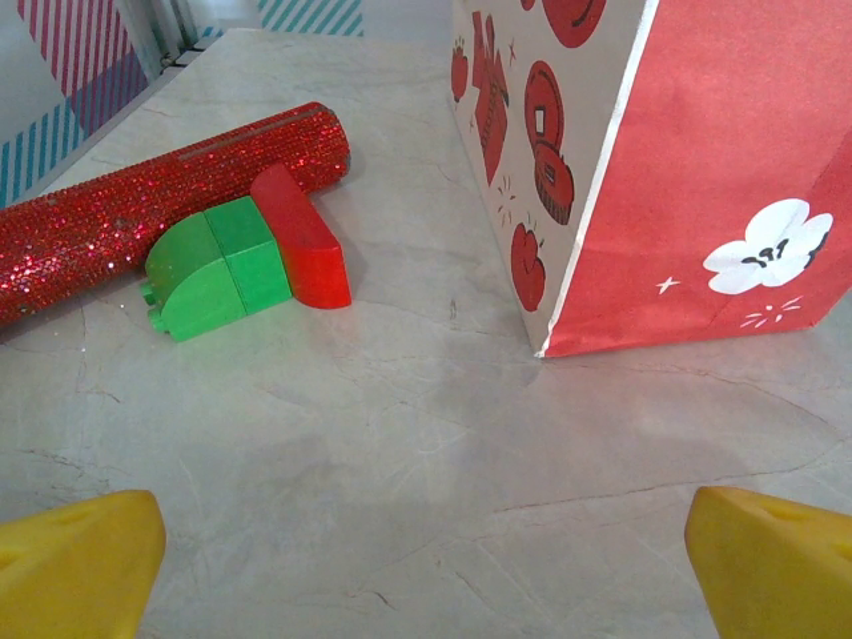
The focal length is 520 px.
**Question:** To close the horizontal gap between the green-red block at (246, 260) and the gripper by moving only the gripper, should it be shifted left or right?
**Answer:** left

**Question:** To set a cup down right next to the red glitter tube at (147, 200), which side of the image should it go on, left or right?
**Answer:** left

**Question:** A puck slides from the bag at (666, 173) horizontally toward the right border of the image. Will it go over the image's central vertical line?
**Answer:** no

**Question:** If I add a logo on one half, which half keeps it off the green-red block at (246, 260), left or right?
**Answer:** right

